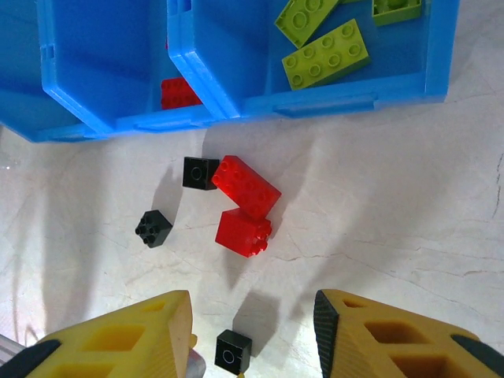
Advancing 340 mm: do the gripper fingertips stop short of the blue tray seen at (228, 47)?

no

The blue tray seen at (228, 47): which way does the lime-green brick seen at (339, 53) have to move to get there, right or left?

left

Would a 85 mm advance along the gripper axis leave the fingertips short of the level of the lime-green brick seen at (339, 53)?

yes

